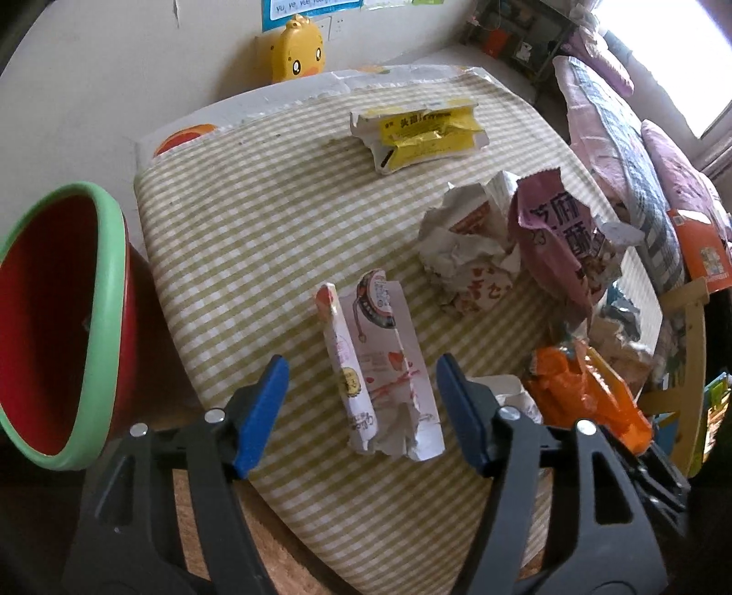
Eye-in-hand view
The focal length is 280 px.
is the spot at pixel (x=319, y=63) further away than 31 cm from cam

yes

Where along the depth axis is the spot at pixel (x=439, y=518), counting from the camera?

13.8 cm

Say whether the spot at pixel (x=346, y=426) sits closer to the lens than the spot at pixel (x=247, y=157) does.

yes

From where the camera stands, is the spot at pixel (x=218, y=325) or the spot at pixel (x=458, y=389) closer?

the spot at pixel (x=458, y=389)

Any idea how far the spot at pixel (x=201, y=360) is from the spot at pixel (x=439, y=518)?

18.6 cm

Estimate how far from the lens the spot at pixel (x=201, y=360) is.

14.4 cm

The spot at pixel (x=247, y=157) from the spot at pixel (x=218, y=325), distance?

13.5 cm

